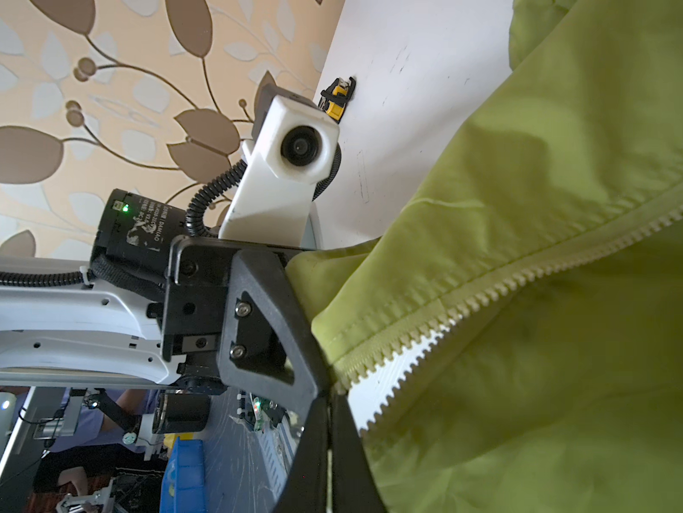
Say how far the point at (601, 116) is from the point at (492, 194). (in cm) roughly 5.1 cm
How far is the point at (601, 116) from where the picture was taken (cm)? roughly 11.3 cm
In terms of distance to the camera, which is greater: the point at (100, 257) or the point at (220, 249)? the point at (100, 257)
